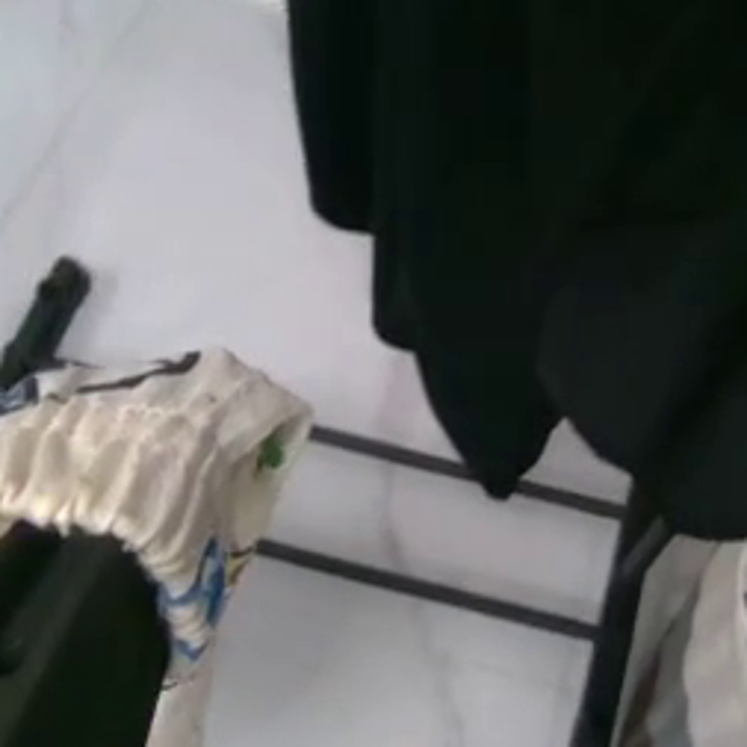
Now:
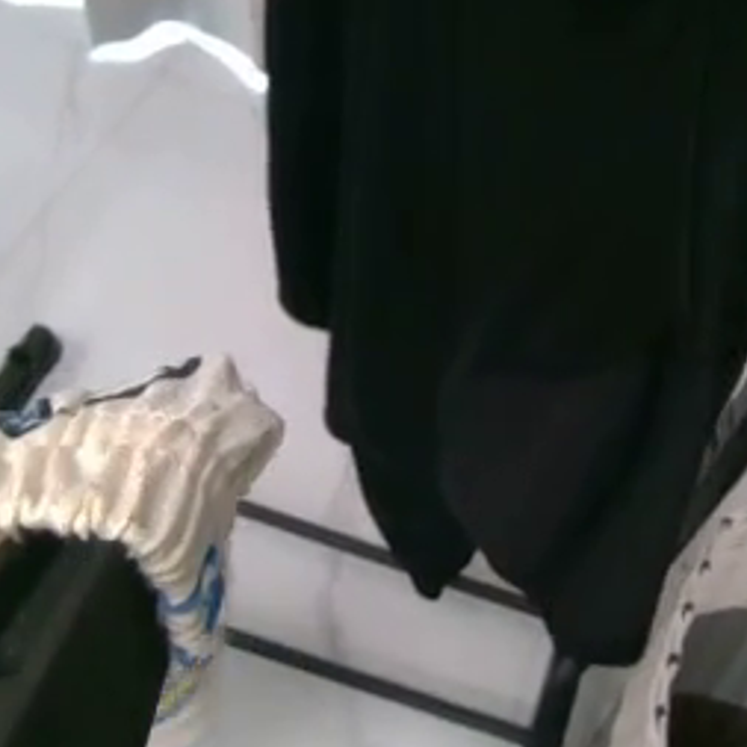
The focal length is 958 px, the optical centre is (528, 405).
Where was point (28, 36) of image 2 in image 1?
out of view
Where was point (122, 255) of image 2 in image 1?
[141, 178]
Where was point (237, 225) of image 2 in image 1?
[255, 138]
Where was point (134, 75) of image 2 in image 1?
out of view
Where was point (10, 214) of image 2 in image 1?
[22, 144]
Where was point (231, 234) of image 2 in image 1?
[250, 148]
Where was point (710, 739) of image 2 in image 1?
out of view
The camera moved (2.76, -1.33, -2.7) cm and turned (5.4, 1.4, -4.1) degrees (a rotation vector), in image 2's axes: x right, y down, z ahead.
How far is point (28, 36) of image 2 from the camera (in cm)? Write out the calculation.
Match in image 1: out of view, so can't triangulate
Depth ≈ 137.4 cm
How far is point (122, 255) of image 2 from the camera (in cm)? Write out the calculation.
Match in image 1: (141, 178)
Lens distortion: small
Without the rotation = (141, 178) rotated by (-5.4, -1.4, 4.1) degrees = (135, 242)
Parallax in x = 135 - 122 = 13 px
Pixels from centre = 135 - 528 = -393 px
Depth = (focal length * move right - pixels from centre * move ahead) / parallax = (958 * 2.76 - (-393) * (-2.7)) / 13 = (2644.08 - 1061.1) / 13 = 1582.98 / 13 = 121.8 cm
